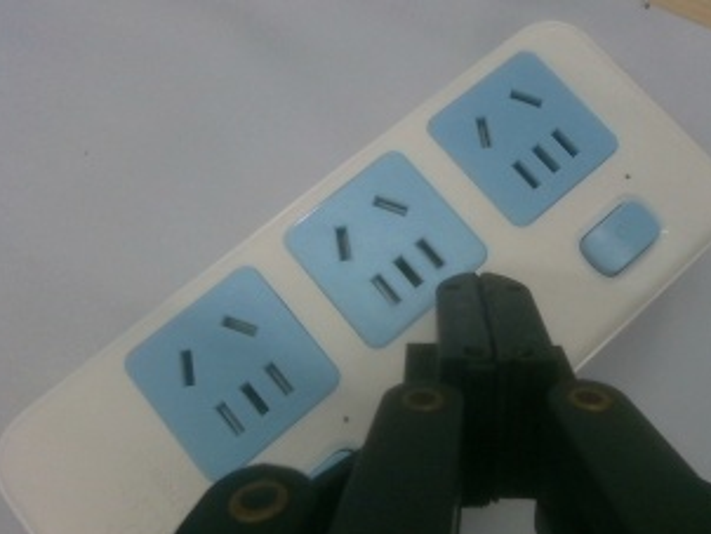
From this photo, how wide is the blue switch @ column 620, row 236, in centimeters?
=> 1.1 centimeters
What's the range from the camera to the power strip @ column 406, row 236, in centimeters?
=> 11.5 centimeters
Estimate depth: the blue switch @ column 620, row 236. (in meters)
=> 0.116 meters
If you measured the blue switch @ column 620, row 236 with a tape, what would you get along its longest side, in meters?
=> 0.018 meters
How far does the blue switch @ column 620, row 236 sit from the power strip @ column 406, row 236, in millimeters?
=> 48 millimeters
